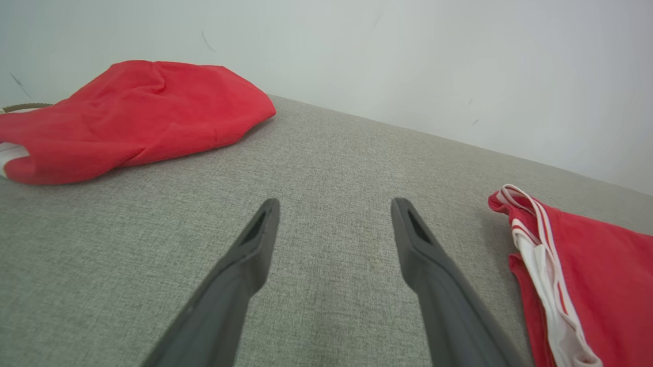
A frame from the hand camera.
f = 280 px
**Question:** Find which of the spot at pixel 580,341 and the spot at pixel 58,50 lies farther from the camera.
**Answer:** the spot at pixel 58,50

**Question:** depth of the spot at pixel 591,309
**Answer:** roughly 167 mm

**Question:** In terms of distance to the camera, which is greater: the spot at pixel 301,337 or the spot at pixel 311,165?
**Answer:** the spot at pixel 311,165

**Question:** Taking 450 mm as the threshold, is the spot at pixel 376,110 beyond it from the camera? Return a boolean.
**Answer:** true

**Question:** From where this photo was taken, how far away is the spot at pixel 243,127?
**Answer:** roughly 262 mm

